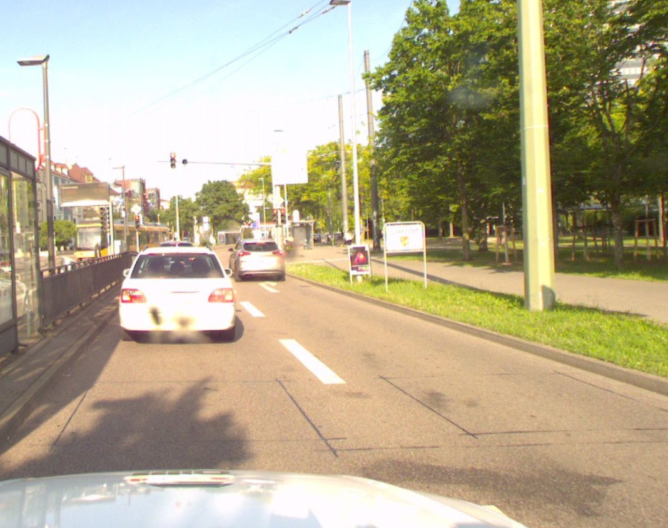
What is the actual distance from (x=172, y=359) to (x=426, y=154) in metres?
22.6

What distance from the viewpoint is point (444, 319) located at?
1164 cm

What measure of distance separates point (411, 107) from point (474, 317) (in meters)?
19.0

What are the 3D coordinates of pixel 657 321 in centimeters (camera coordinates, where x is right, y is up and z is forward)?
(435, -77, 1018)

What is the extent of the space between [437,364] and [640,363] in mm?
2015

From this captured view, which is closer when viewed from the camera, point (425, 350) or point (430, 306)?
point (425, 350)

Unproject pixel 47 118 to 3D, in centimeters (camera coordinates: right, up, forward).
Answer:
(-491, 249, 957)

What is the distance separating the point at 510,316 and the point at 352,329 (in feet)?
8.29

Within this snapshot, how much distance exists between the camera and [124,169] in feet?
80.3

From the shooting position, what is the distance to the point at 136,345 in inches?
345

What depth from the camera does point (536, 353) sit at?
353 inches

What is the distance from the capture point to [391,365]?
7831 mm

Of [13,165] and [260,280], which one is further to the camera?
[260,280]

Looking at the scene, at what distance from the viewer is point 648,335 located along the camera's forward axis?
908 cm

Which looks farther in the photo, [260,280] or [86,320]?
[260,280]

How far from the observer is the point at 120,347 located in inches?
332

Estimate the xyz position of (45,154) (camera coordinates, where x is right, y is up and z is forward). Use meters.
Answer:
(-4.99, 1.88, 9.66)

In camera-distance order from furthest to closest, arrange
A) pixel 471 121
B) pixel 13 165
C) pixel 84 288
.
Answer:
1. pixel 471 121
2. pixel 84 288
3. pixel 13 165

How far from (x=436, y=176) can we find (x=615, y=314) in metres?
17.6

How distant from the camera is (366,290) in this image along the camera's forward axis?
16.8 m

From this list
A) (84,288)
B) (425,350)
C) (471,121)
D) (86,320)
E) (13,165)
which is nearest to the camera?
(13,165)

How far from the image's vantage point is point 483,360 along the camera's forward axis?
837 cm

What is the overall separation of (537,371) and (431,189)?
2138 centimetres
